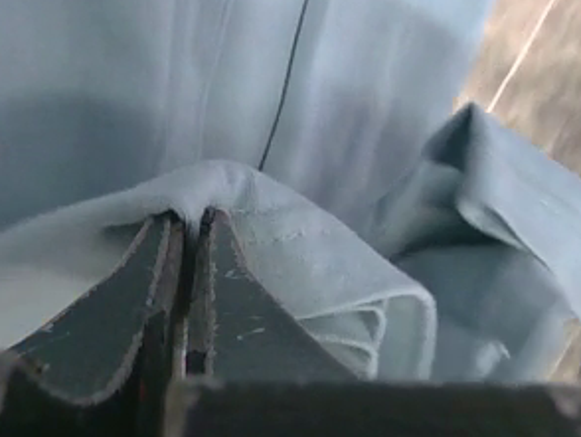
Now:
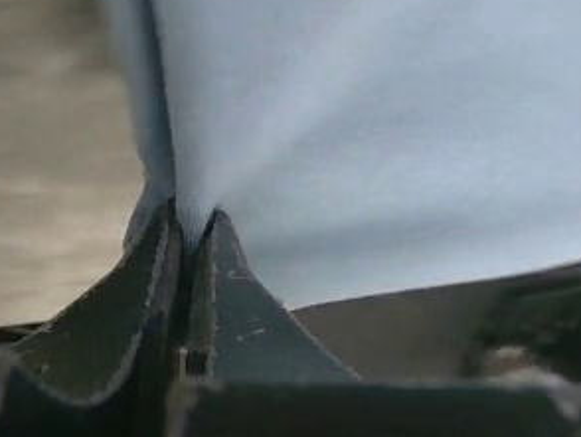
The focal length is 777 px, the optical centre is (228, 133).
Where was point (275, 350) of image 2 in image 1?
on the gripper
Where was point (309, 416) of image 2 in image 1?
on the gripper
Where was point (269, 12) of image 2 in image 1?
out of view
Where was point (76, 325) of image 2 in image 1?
on the gripper
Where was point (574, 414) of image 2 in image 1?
on the gripper
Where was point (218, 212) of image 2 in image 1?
on the gripper
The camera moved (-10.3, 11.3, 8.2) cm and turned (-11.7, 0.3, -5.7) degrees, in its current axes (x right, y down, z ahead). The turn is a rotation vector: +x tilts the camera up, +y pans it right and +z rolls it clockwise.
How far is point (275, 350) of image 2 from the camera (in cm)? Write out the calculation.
In image 1: it moves with the camera, so can't triangulate
Depth by eye ≈ 8.2 cm
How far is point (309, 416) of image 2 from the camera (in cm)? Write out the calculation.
In image 1: it moves with the camera, so can't triangulate
Depth by eye ≈ 3.2 cm
